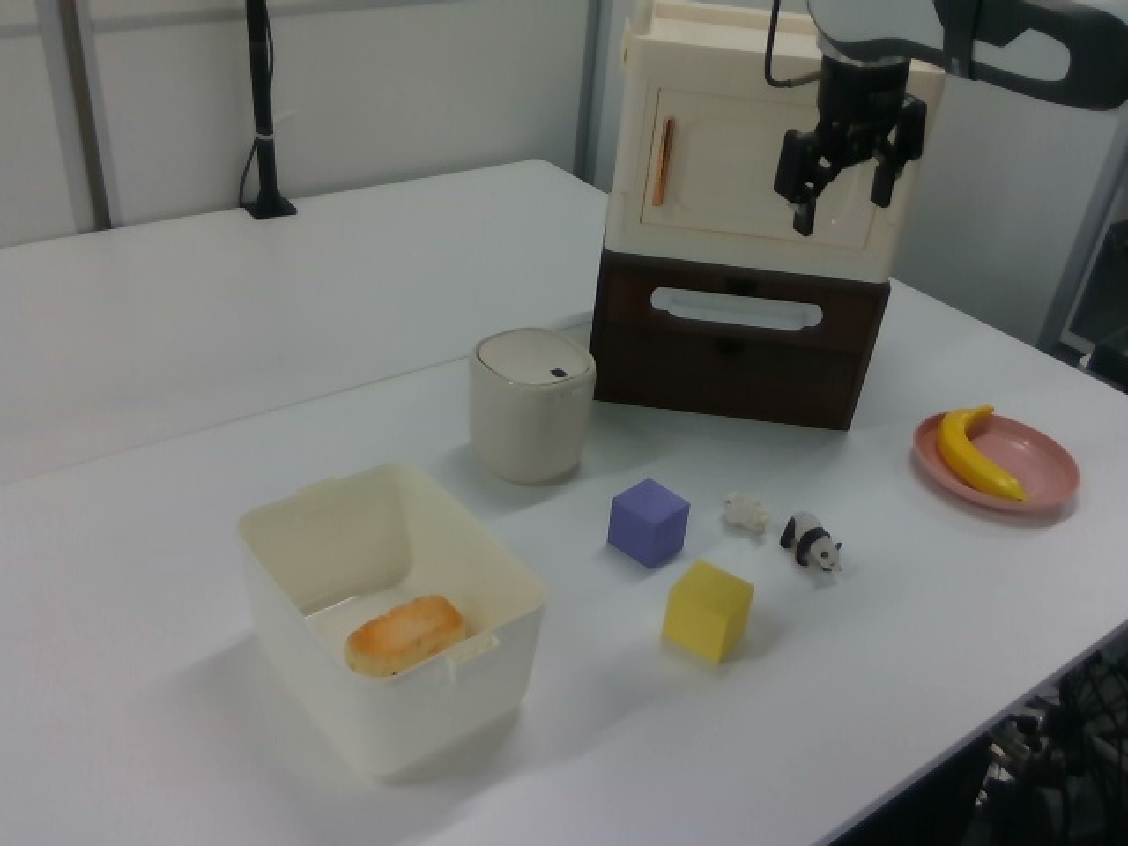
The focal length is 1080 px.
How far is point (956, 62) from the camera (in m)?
0.708
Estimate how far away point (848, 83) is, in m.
0.916
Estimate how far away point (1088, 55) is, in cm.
63.6
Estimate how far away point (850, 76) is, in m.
0.911
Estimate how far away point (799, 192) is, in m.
0.978
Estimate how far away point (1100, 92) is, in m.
0.643
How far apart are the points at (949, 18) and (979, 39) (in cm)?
2.5
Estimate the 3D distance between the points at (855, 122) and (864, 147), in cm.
5.2
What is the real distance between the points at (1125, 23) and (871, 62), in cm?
28.6
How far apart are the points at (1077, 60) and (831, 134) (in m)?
0.324
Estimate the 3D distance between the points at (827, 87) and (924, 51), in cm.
21.7
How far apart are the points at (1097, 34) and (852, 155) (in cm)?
34.6
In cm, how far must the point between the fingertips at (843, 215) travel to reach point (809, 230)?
5.0
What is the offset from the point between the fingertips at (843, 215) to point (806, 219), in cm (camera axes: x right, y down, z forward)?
-4.3, 0.9, -3.1
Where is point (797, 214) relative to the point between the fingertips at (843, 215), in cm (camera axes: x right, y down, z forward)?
-5.1, 0.4, -3.2
